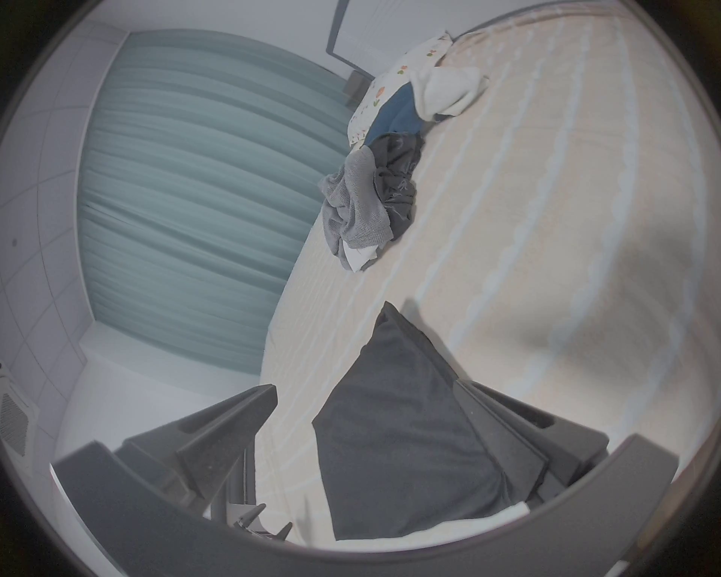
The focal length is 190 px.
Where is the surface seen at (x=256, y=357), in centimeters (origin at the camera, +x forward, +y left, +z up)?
(219.2, 129.8, -85.7)

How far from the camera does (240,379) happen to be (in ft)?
7.337

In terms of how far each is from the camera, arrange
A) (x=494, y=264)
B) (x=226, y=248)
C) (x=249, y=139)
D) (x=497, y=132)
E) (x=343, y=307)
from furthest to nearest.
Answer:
(x=226, y=248) → (x=249, y=139) → (x=343, y=307) → (x=497, y=132) → (x=494, y=264)

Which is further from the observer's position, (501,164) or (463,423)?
(501,164)

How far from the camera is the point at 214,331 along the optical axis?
183.5 centimetres

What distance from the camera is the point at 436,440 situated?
0.468ft

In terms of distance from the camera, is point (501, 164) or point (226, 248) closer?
point (501, 164)

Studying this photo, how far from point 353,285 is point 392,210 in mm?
175

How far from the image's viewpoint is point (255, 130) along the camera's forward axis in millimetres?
1027

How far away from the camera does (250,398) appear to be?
0.070 meters

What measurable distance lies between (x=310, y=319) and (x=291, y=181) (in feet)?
3.945

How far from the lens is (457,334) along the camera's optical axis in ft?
0.586

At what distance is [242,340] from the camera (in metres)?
1.989

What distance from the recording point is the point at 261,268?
5.306ft

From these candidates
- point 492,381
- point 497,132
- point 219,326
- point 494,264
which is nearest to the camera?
point 492,381

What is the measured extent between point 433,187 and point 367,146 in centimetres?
14.4

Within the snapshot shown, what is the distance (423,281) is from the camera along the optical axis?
0.798 ft

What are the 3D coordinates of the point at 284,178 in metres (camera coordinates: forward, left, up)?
(1.281, 0.564, 0.826)

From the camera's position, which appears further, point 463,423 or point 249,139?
point 249,139

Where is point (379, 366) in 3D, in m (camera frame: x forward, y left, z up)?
(0.238, -0.025, -0.098)

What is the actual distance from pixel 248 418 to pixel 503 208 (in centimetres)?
25.9

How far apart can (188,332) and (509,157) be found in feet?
8.972

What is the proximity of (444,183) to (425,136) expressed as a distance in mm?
191
